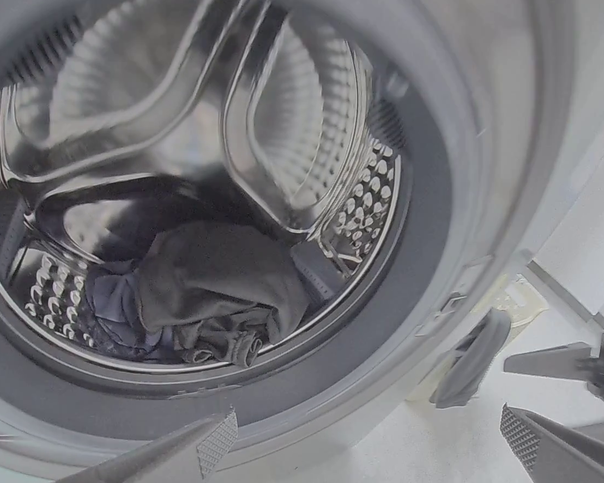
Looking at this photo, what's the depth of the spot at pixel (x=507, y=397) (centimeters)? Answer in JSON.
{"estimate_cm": 69.4}

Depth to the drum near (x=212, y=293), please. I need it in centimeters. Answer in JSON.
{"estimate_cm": 30.2}

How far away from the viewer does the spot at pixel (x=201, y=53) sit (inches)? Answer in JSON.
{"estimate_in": 11.0}

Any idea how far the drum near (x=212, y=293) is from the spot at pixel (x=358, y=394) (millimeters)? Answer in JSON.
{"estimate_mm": 194}

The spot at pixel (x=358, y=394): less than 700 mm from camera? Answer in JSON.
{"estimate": true}

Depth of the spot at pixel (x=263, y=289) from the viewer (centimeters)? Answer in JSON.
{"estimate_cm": 28.0}

